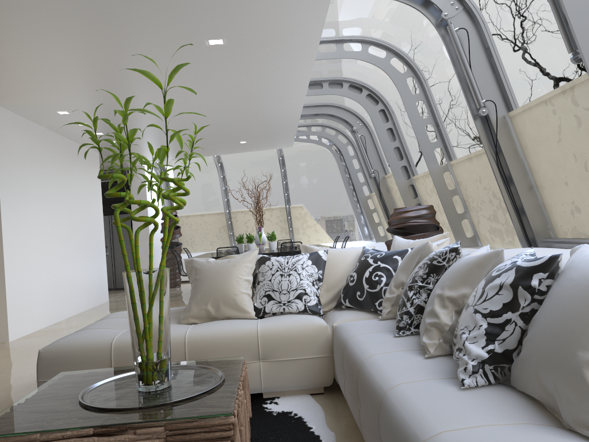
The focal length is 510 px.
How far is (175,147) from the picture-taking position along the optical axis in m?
9.98

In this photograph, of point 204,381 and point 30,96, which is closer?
point 204,381

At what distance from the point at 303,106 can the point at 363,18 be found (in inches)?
141

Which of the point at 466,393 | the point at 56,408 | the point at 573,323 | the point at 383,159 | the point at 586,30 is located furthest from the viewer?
the point at 383,159

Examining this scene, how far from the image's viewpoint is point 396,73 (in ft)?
19.5

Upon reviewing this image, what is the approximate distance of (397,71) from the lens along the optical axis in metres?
5.94

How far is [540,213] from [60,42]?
444 cm

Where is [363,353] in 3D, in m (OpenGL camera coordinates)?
(0.33, -0.63, -2.42)

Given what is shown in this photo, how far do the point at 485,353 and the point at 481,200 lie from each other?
4.01 meters

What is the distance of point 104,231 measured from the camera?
483 inches

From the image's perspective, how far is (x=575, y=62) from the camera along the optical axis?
297 cm

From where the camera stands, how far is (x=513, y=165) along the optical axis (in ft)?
14.2

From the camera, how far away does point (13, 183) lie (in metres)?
6.55

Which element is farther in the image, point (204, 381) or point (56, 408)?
point (204, 381)

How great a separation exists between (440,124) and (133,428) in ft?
16.4

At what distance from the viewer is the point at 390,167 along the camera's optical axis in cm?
746

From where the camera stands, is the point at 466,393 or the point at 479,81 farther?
the point at 479,81

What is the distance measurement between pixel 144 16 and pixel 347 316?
289cm

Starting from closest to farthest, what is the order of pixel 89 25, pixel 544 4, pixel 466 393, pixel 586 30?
pixel 466 393
pixel 586 30
pixel 544 4
pixel 89 25

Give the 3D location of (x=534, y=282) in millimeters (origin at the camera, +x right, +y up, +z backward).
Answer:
(791, -204, -1679)

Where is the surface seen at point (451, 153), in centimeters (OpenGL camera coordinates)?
(182, 78, -589)

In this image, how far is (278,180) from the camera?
41.1ft

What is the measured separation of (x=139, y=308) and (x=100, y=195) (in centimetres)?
839
